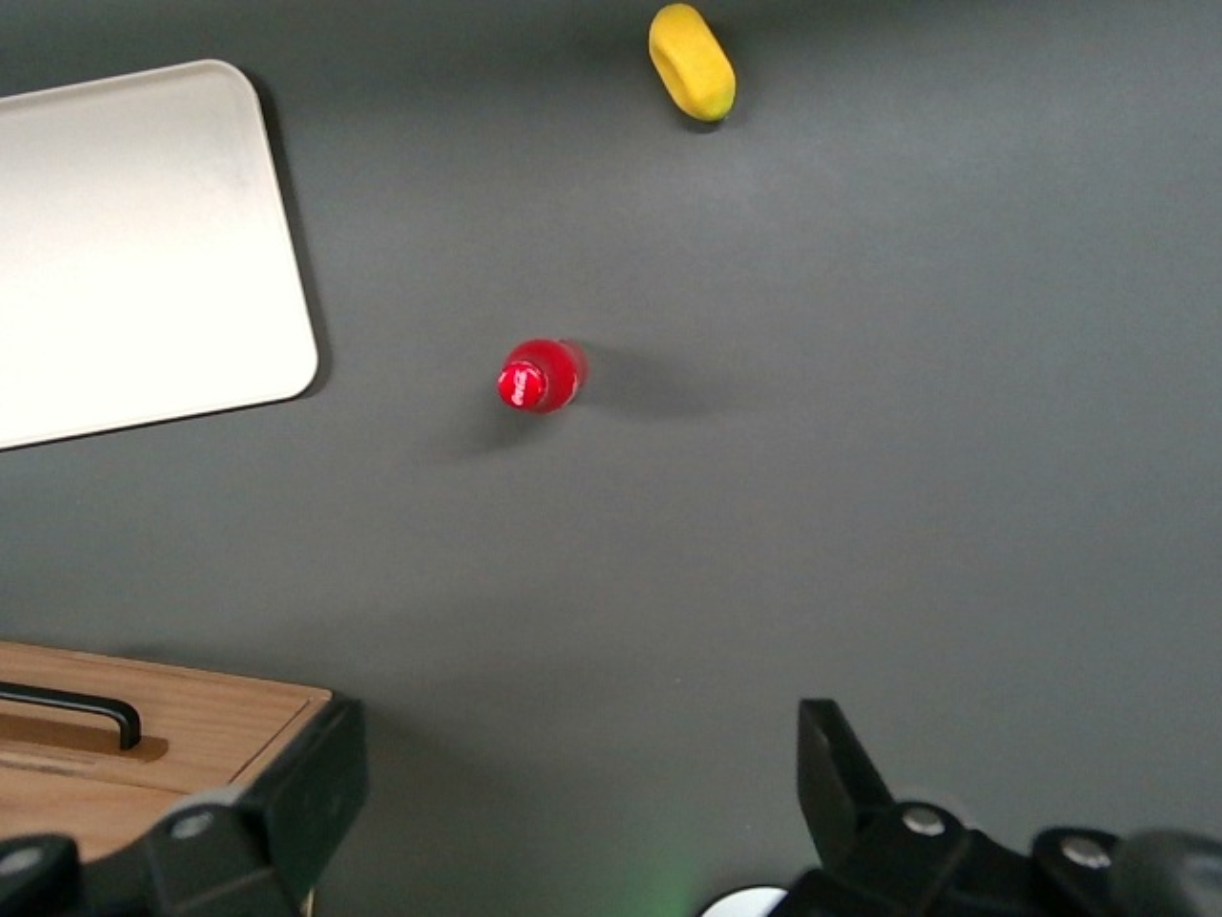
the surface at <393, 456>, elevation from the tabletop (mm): 0
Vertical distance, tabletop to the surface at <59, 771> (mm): 182
